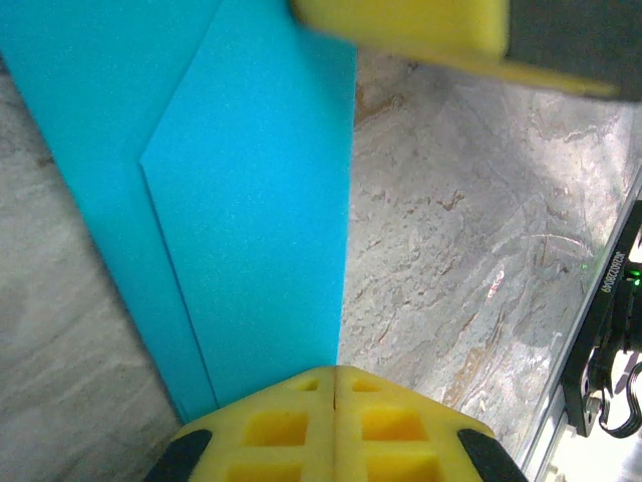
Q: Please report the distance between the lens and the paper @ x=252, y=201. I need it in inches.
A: 2.8in
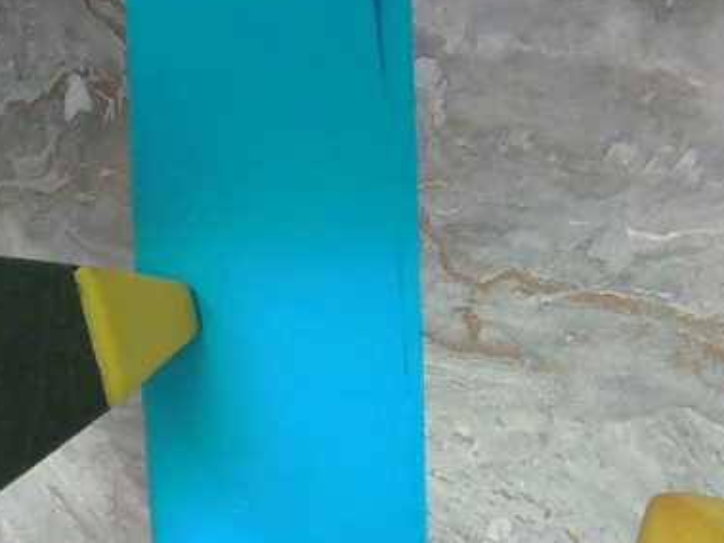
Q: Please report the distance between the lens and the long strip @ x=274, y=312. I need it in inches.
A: 7.9in
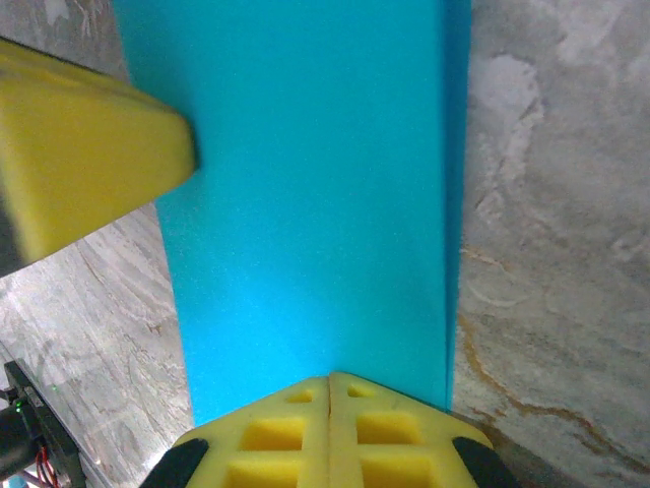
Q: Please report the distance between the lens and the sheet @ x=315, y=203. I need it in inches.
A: 3.2in
